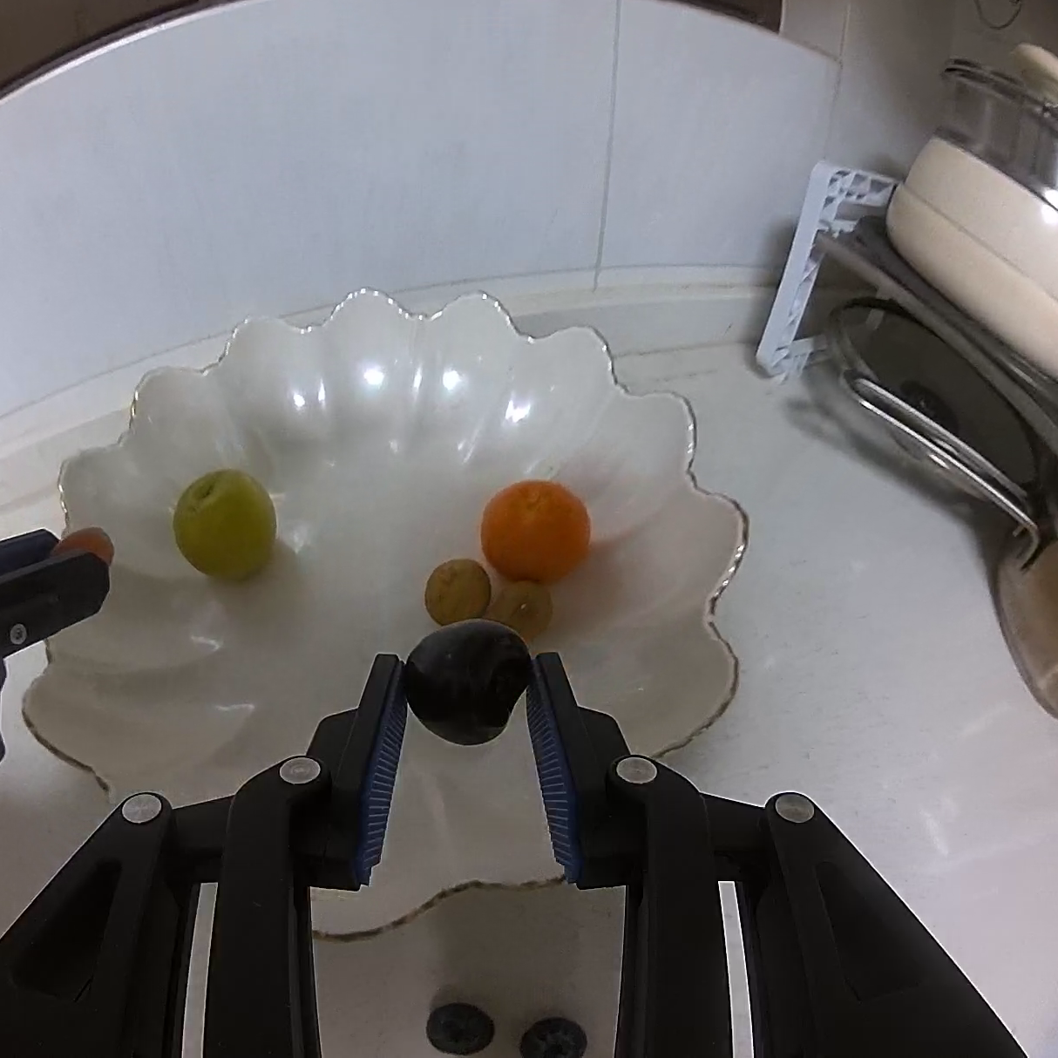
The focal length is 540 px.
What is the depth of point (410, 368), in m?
0.28
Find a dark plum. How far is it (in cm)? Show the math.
Position in the image: (470, 681)
Endpoints: (434, 734), (494, 622)
Apparent span = sqrt((494 - 434)**2 + (734 - 622)**2) = 127 px
Real span ~ 2.8 cm
Distance from the camera = focal length * real span / apparent span = 540 * 2.8 / 127 = 11.9 cm
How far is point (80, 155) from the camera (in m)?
0.16
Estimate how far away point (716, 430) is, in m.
0.30
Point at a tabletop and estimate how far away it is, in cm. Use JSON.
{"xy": [851, 623], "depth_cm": 21.9}
